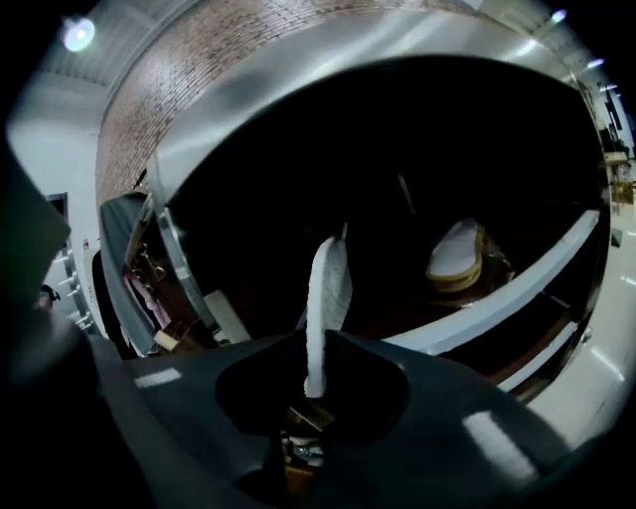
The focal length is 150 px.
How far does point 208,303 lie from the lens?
0.118 metres

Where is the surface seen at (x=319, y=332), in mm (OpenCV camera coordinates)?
(0, 54, 97)

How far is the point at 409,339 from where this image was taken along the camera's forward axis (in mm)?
137

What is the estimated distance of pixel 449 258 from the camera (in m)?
0.174

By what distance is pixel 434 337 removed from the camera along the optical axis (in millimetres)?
117

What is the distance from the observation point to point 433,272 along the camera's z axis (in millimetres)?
182

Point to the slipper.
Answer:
(325, 304)

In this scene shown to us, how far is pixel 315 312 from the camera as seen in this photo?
0.102 metres

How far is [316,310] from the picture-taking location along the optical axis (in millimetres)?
102

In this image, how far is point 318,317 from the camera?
101mm

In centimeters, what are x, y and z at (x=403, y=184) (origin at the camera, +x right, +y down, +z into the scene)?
(25.2, -20.7, 38.8)
